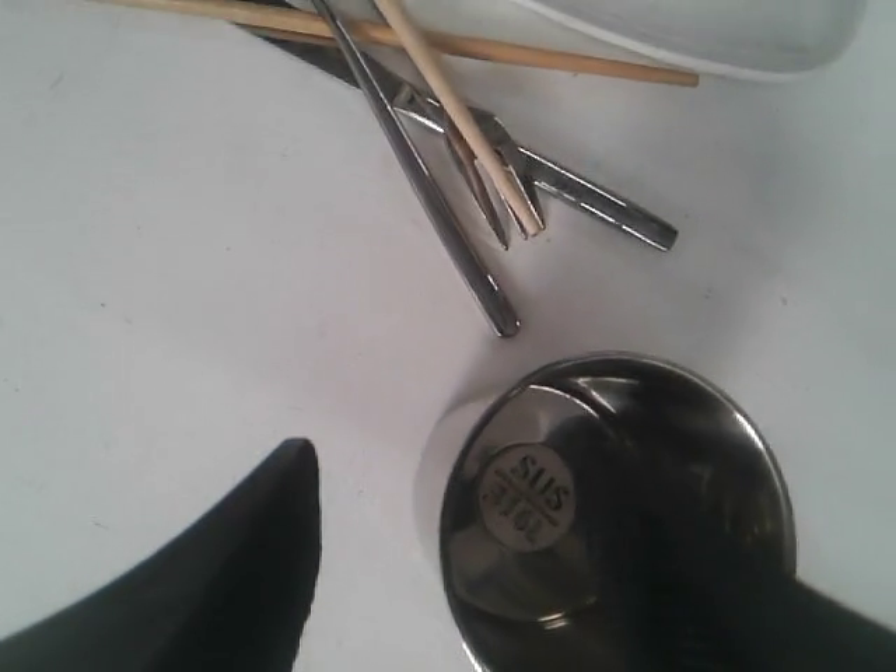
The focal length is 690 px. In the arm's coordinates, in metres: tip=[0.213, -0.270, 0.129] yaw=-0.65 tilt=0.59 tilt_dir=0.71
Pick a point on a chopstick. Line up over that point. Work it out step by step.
Chopstick: pixel (417, 49)
Going straight down, the gripper lands at: (434, 482)
Offset right in the picture ≈ 0.000 m
Offset up in the picture ≈ 0.141 m
Picture right, in the arm's axes = (cos(yaw), sin(yaw)) = (cos(-0.65), sin(-0.65)) = (0.796, -0.605)
Picture up, in the arm's axes = (-sin(yaw), cos(yaw)) = (0.605, 0.796)
Move = offset right * picture right + offset up * picture up = 0.000 * (0.796, -0.605) + 0.141 * (0.605, 0.796) = (0.085, 0.112) m
Goal = tip + move = (0.213, -0.270) + (0.085, 0.112) = (0.298, -0.158) m
Length of the move = sqrt(0.085^2 + 0.112^2) = 0.141 m
Lined up already (within 0.02 m)? 0.141 >= 0.02, so no
